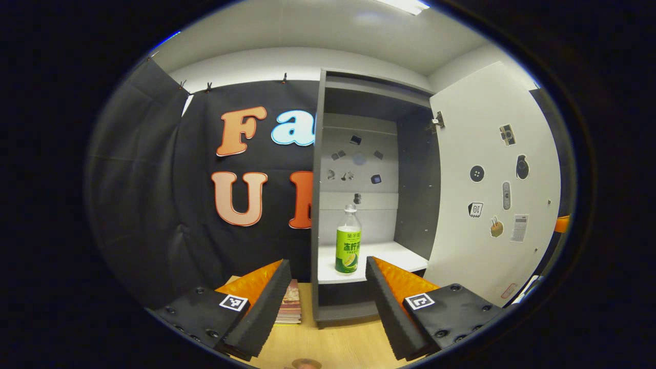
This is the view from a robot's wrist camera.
The depth of the surface at (304, 301) is 55.8 centimeters.
The depth of the green label located at (349, 240) is 36.6 centimeters.
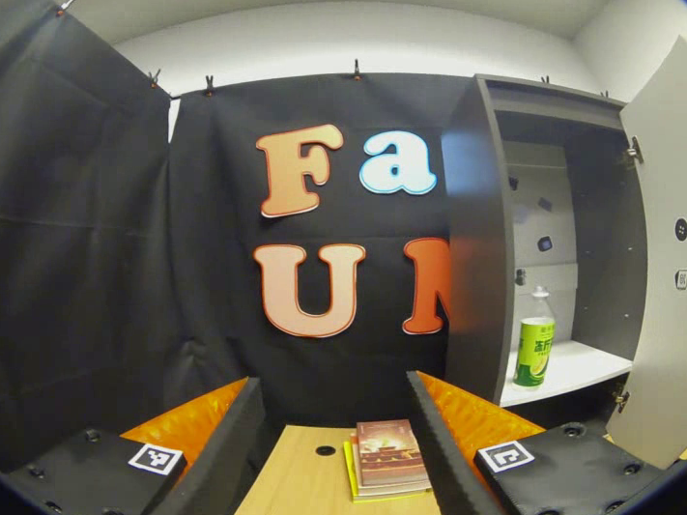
The depth of the green-labelled bottle located at (534, 341) is 43.2 centimeters.
The depth of the surface at (222, 15) is 149.8 centimeters.
